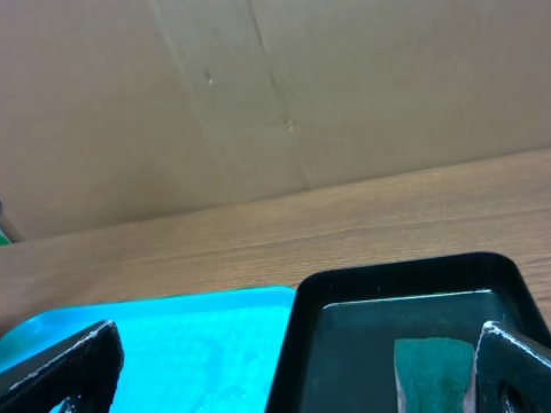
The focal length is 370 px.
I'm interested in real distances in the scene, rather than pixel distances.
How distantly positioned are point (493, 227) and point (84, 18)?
2.178 ft

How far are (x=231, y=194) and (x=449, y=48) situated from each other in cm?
43.1

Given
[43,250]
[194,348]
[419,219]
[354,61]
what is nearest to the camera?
[194,348]

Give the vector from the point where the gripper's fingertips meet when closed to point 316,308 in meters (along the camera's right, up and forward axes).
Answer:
(0.035, -0.064, 0.266)

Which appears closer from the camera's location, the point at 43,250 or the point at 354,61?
the point at 354,61

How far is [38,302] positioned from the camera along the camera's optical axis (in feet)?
1.973

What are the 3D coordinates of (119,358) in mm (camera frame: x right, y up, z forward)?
(-40, -39, 98)

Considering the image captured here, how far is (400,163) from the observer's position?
59.4 cm

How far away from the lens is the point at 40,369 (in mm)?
70

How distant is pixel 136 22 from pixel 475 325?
61.0 cm

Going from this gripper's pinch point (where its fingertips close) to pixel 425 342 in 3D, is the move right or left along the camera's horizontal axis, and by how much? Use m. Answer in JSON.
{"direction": "right", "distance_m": 0.103}

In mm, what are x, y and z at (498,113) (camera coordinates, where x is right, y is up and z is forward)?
(325, 136, 519)

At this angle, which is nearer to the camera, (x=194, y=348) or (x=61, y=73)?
(x=194, y=348)

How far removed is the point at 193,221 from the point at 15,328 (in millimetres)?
301

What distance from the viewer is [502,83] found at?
49.8 cm

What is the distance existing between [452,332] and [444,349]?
53mm

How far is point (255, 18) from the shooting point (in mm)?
537

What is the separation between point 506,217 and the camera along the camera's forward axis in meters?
0.411

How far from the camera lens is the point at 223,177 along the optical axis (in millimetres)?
691

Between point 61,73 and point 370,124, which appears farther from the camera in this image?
point 61,73

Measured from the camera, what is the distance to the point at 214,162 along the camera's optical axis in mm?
679

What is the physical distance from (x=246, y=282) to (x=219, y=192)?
0.924 ft

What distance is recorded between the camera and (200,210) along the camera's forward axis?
736 mm

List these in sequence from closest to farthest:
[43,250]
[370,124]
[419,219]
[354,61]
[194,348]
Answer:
[194,348]
[419,219]
[354,61]
[370,124]
[43,250]

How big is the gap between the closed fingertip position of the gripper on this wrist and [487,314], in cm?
27.0

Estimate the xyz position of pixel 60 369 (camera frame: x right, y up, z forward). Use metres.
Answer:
(-0.042, -0.032, 0.074)

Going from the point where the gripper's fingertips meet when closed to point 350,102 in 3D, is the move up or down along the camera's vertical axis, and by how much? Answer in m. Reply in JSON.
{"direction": "up", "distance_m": 0.194}
